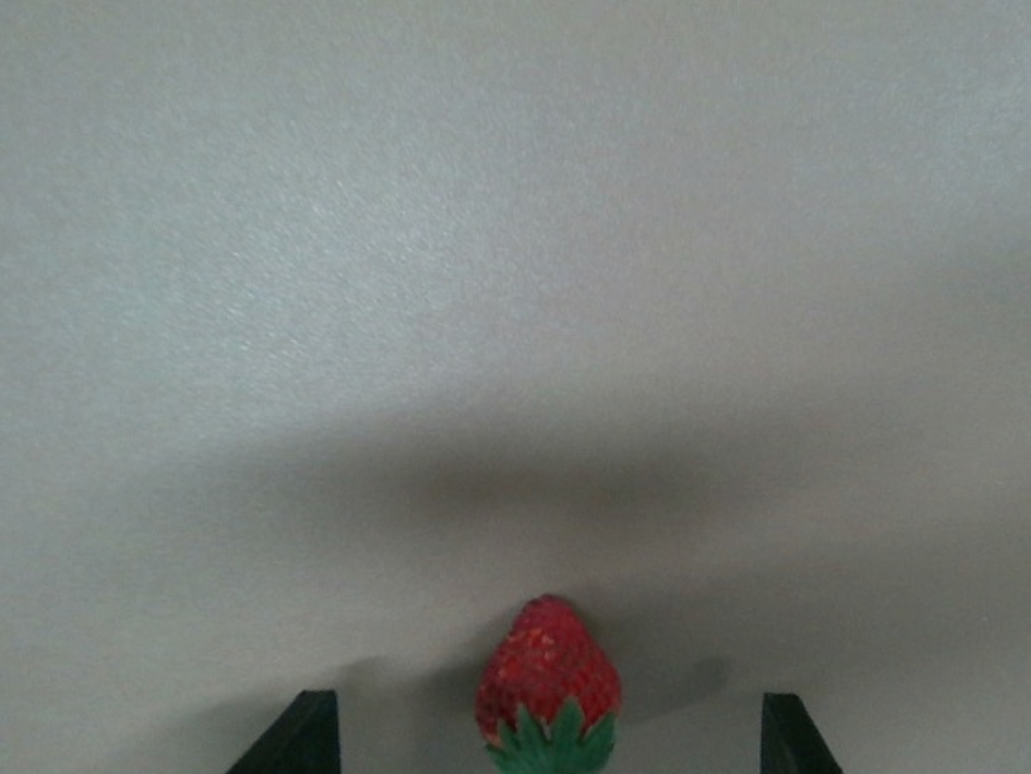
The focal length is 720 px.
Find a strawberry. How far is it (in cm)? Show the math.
Pixel: (547, 697)
Edges: (481, 684), (620, 694)
Apparent span = sqrt((620 - 481)**2 + (694 - 684)**2) = 139 px
Actual span ~ 3.0 cm
Depth = focal length * actual span / apparent span = 720 * 3.0 / 139 = 15.5 cm
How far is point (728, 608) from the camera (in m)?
0.178
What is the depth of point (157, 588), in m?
0.152
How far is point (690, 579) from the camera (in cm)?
17.6
